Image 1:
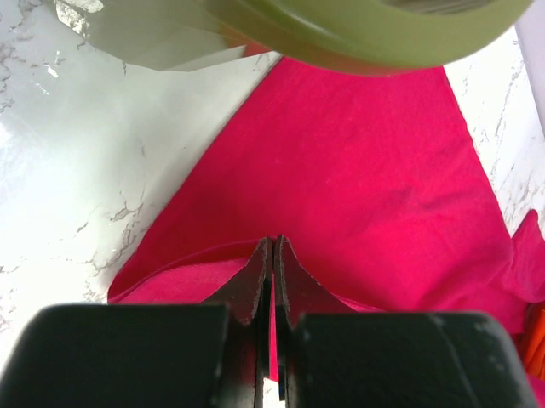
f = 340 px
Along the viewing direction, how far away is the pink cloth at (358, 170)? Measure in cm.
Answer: 29.1 centimeters
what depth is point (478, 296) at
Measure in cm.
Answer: 46.2 centimeters
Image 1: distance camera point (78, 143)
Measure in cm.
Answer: 17.6 centimeters
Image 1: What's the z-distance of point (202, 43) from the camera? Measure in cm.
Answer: 18.7 centimeters
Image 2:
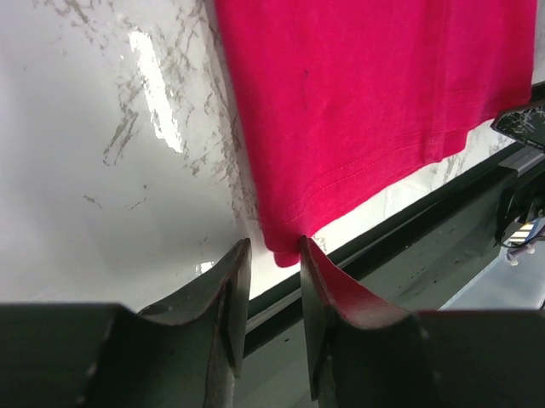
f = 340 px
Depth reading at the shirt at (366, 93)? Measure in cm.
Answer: 15.5 centimeters
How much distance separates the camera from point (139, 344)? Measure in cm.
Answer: 4.1 centimeters
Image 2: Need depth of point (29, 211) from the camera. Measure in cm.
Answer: 9.6 centimeters
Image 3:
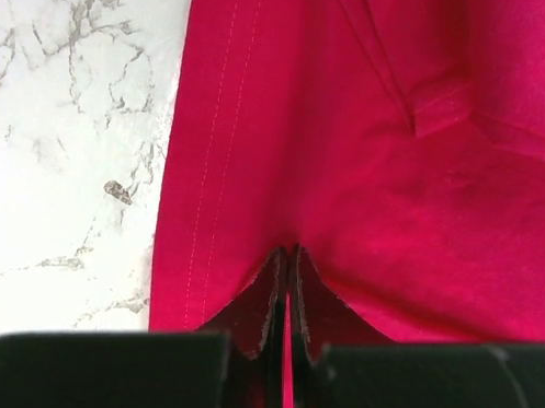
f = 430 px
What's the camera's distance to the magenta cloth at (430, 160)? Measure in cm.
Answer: 13.7 centimeters
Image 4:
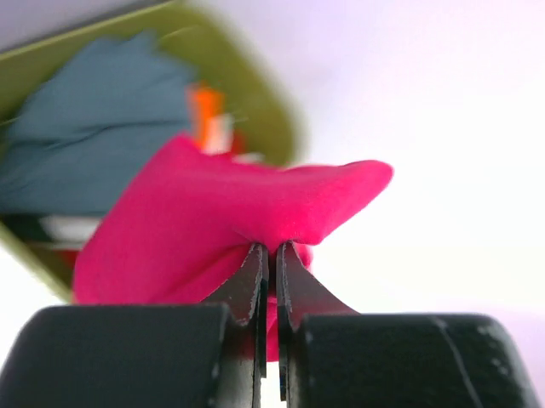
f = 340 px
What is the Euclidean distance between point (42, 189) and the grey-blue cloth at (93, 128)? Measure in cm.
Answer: 8.9 centimeters
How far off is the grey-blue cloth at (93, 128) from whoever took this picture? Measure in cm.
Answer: 38.6 centimeters
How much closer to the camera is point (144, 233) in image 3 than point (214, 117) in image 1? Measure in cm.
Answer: 5.9 centimeters
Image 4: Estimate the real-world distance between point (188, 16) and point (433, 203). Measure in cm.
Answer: 44.6 centimeters
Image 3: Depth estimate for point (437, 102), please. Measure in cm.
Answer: 12.8 centimeters
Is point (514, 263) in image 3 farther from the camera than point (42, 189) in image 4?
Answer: no
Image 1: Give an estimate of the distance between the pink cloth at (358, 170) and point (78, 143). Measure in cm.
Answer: 21.0 centimeters
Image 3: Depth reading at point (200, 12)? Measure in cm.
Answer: 12.7 centimeters
